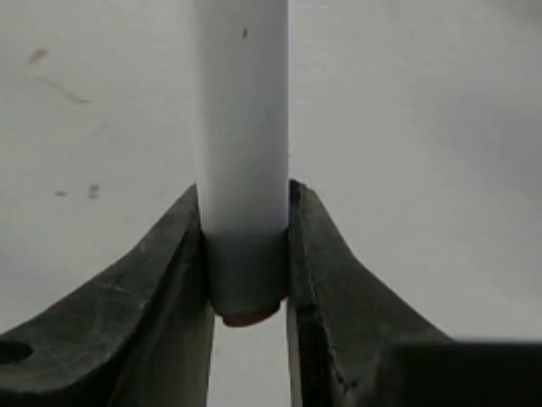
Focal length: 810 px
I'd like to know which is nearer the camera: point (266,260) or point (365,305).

point (365,305)

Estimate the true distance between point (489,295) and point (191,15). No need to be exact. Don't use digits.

seven inches

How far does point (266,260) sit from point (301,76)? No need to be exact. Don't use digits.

four inches

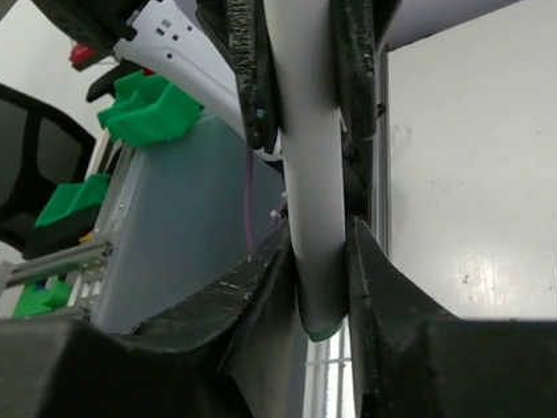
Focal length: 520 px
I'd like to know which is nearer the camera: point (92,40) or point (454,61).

point (92,40)

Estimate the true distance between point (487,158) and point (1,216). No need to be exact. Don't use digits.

fifty inches

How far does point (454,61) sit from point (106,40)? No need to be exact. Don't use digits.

eighteen inches

